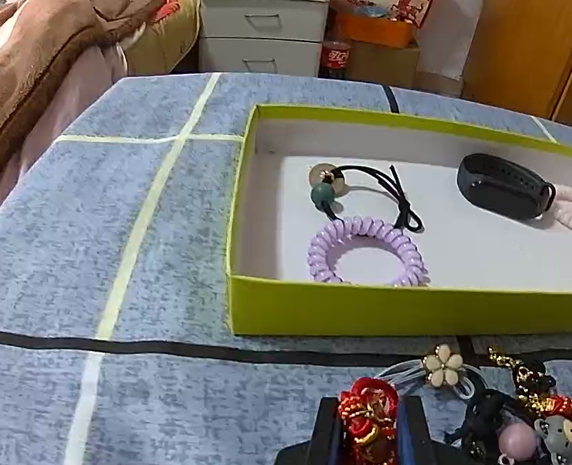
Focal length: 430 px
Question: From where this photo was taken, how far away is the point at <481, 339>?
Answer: approximately 17.4 centimetres

